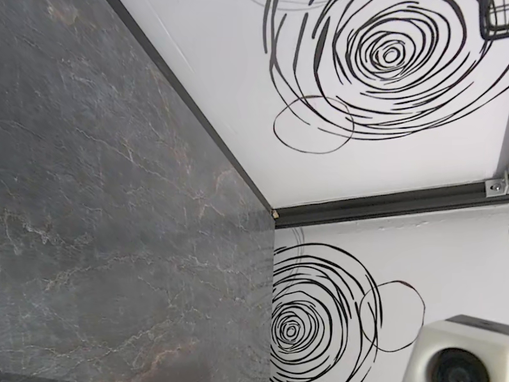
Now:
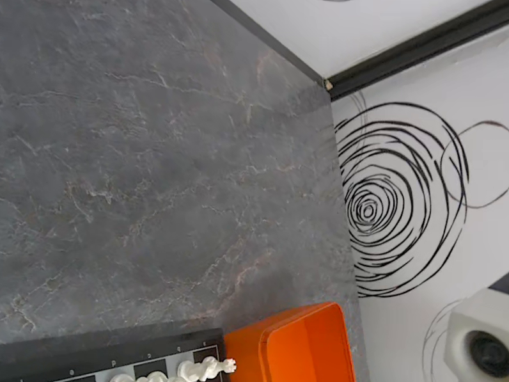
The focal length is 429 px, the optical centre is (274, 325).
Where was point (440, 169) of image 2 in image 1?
[359, 310]
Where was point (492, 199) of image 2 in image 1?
[398, 347]
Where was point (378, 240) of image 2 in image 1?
[296, 360]
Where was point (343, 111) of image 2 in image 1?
[283, 239]
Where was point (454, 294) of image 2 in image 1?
out of view
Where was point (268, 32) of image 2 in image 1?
[233, 154]
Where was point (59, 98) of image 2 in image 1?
[24, 132]
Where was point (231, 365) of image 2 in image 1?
out of view
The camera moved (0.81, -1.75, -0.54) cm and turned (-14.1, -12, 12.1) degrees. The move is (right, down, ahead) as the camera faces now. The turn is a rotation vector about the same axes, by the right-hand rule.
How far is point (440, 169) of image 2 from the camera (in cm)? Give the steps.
Same point in image 1: (359, 310)
Lens distortion: small, but non-square pixels can throw off triangulation
Estimated depth ≈ 71.2 cm
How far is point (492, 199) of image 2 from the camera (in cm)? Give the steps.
Same point in image 1: (398, 347)
Lens distortion: small, but non-square pixels can throw off triangulation
Estimated depth ≈ 67.7 cm
